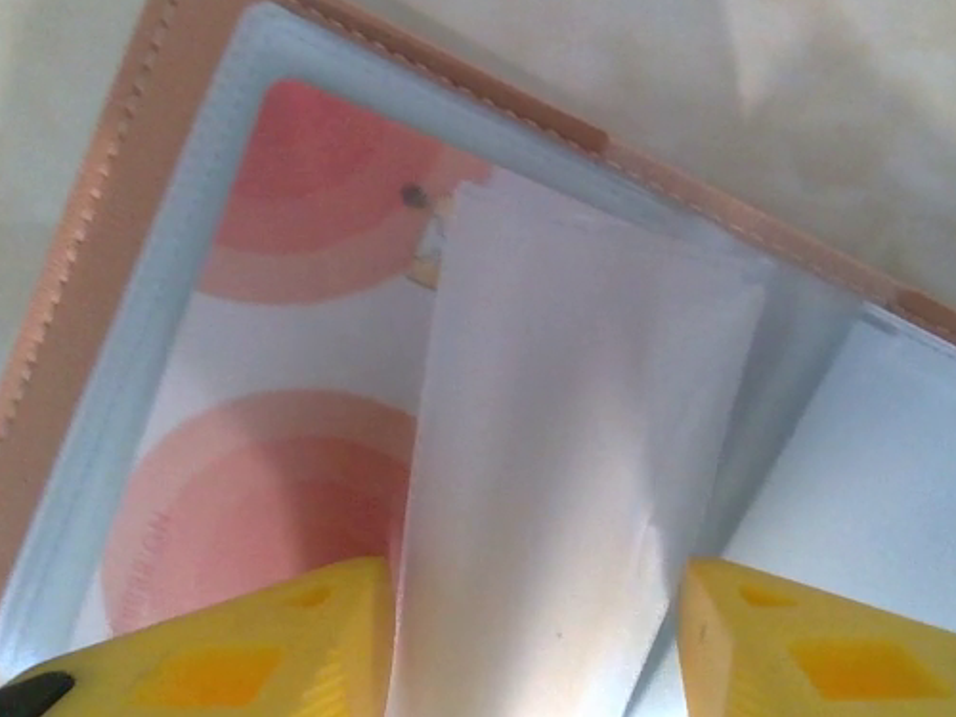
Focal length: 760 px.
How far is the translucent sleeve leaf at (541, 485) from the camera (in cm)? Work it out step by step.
Real size ≈ 3.6 cm
Edges: (413, 461), (697, 515)
Size in the image = √((697 - 413)² + (515 - 461)²) = 289 px
Distance from the camera = focal length × real size / size in the image = 760 × 3.6 / 289 = 9.5 cm
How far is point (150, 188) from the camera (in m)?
0.101
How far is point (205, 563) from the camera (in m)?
0.107
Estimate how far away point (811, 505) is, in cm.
10.0
